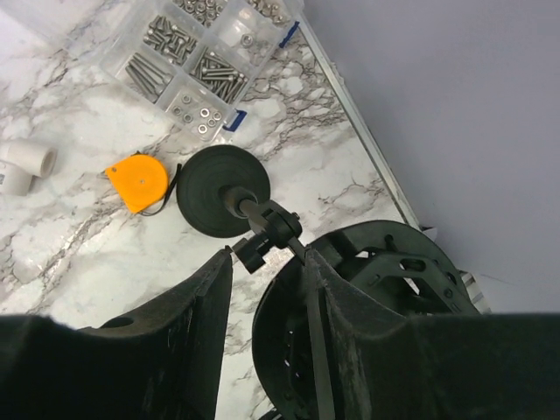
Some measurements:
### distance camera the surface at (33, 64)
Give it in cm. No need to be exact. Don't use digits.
Thirty-six centimetres

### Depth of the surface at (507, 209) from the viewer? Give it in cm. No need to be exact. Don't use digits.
Thirty-six centimetres

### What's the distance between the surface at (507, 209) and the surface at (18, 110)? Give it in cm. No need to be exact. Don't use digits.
Fifty-three centimetres

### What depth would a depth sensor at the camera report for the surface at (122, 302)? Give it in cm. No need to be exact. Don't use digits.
Forty centimetres

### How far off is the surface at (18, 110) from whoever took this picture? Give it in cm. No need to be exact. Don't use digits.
Thirty-six centimetres

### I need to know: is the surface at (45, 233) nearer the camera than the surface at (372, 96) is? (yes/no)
Yes

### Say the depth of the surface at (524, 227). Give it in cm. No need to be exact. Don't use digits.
Thirty-six centimetres

